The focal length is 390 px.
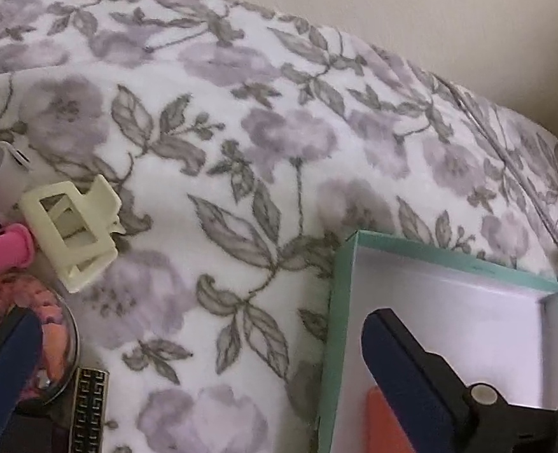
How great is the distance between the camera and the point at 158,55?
0.264 m

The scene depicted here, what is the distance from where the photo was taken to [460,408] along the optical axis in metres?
0.072

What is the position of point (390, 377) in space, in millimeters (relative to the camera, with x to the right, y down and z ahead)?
(32, 41, 99)

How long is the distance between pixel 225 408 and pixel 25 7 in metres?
0.349

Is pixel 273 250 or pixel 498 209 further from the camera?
pixel 498 209

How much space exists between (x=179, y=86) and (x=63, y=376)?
7.92 inches

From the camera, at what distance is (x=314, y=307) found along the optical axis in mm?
220

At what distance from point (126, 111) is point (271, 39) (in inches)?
5.84

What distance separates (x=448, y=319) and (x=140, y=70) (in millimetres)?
275

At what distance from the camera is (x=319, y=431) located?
0.179 metres

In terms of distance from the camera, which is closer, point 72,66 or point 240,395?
point 240,395

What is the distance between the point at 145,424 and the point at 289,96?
0.781 feet

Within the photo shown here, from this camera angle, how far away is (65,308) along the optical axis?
155 mm

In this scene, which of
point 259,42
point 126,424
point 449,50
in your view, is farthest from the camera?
point 449,50

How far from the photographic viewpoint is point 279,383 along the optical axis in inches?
7.69

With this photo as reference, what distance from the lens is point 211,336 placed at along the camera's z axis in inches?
7.67

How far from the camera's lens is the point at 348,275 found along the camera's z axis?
203mm

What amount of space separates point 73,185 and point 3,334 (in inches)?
4.88

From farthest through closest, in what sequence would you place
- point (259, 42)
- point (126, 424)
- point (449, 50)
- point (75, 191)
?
1. point (449, 50)
2. point (259, 42)
3. point (75, 191)
4. point (126, 424)

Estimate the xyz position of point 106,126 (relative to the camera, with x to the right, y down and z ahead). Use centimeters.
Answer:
(-10.8, -6.4, 22.5)

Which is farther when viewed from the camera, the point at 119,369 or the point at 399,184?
the point at 399,184

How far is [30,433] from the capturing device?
0.122 meters

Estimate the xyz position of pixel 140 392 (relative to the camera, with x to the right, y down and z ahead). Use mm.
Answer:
(-64, 83, 171)
